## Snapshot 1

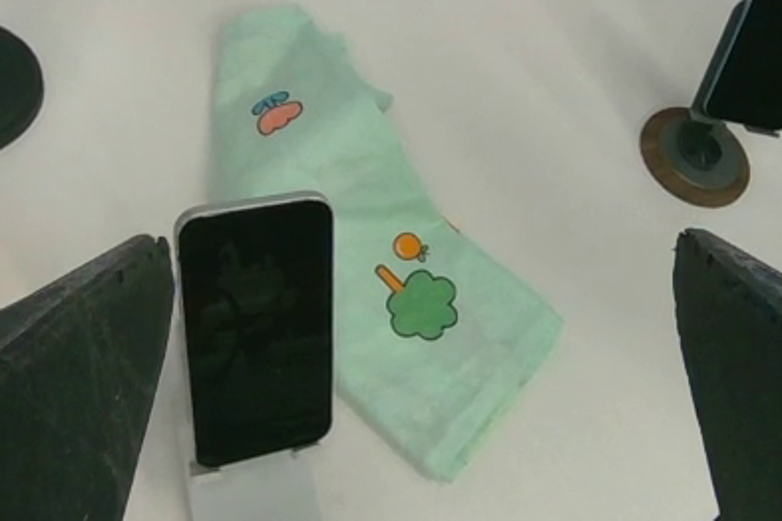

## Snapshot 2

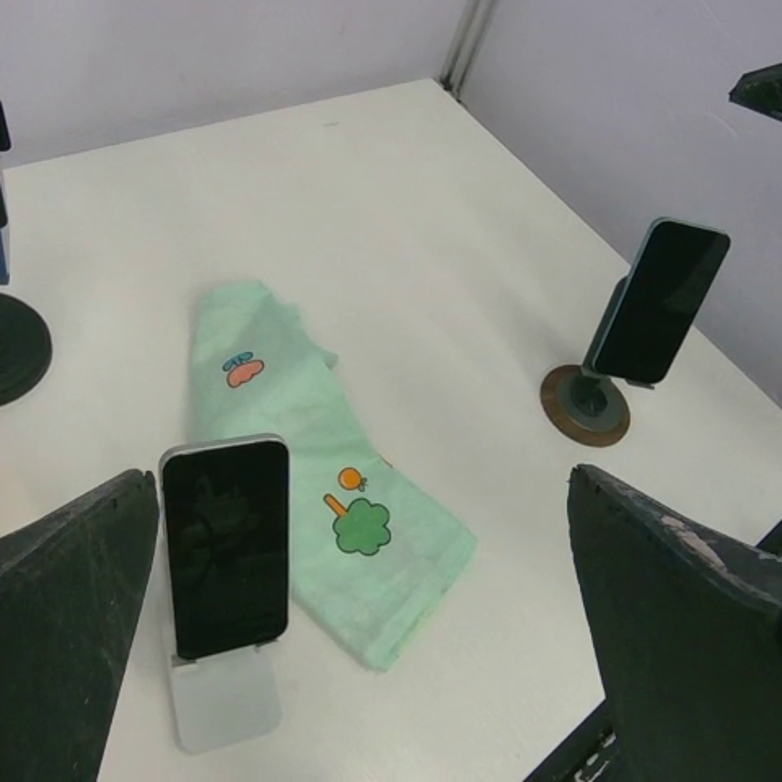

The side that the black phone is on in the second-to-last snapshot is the left.
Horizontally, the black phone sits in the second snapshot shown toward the left.
